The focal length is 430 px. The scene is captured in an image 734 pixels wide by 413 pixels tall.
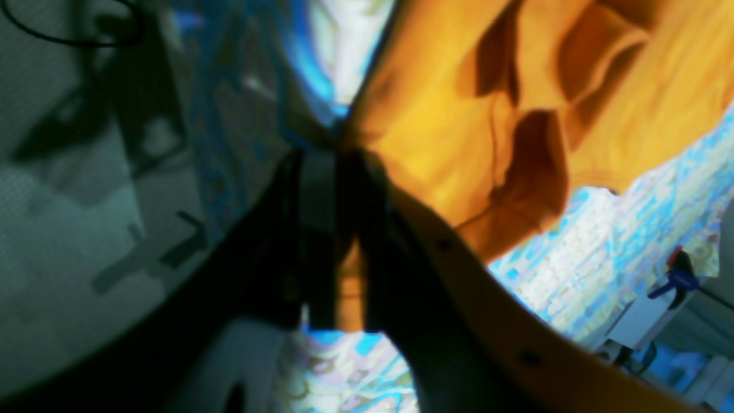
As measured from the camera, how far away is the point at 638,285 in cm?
66.9

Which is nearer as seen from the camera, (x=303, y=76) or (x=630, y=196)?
(x=303, y=76)

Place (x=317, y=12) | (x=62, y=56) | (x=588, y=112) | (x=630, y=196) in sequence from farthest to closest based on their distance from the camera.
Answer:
(x=62, y=56) > (x=630, y=196) > (x=588, y=112) > (x=317, y=12)

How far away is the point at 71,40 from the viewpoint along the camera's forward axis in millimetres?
663

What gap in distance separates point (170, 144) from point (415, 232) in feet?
2.937

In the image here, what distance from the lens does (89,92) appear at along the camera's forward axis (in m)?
0.720

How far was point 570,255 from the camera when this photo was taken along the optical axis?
322mm

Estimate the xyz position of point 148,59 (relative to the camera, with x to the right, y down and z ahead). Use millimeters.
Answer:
(-397, -267, 753)

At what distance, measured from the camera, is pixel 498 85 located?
0.142 metres

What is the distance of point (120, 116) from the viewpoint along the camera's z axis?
0.773 meters

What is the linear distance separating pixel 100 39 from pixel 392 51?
2.546 feet

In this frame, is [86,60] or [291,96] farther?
[86,60]

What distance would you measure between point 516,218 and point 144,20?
77.1cm

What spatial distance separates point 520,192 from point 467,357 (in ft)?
0.385

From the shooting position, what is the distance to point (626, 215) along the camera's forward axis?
0.362 m

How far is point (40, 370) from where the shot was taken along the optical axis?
0.969 meters

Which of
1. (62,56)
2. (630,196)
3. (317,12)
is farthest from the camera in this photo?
(62,56)

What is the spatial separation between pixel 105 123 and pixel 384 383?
76.8 centimetres

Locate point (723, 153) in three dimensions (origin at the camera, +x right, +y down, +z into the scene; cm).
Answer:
(36.0, -5.4, 46.1)

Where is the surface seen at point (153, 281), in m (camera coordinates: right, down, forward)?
(-0.532, 0.186, 1.033)

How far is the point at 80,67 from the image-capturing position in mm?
691

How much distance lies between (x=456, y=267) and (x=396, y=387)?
0.194 m

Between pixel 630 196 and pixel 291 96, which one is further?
pixel 630 196
